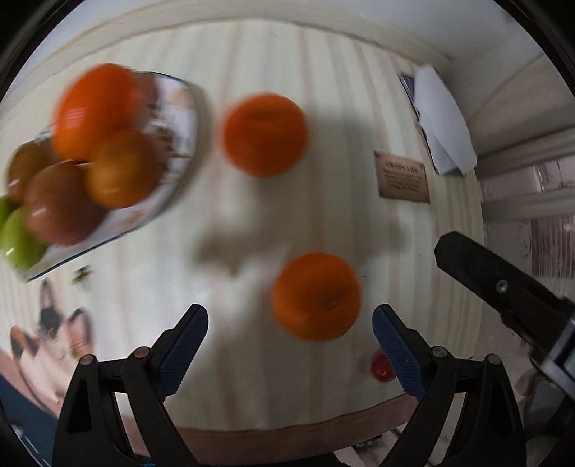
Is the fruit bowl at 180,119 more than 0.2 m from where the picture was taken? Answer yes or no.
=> no
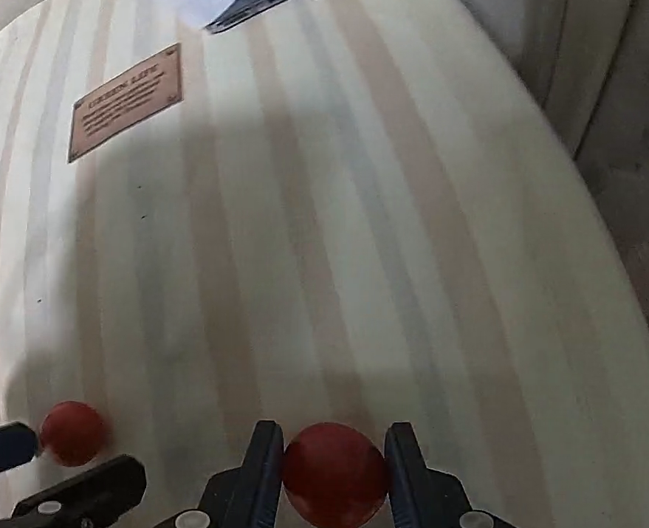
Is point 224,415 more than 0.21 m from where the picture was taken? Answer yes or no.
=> no
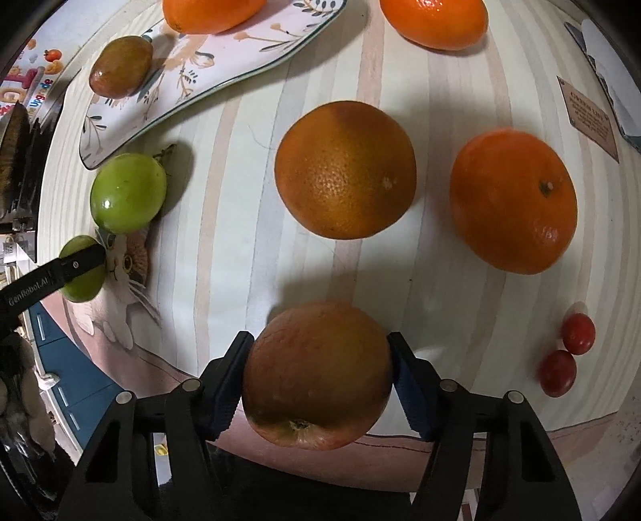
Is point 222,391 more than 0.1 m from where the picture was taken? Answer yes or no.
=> no
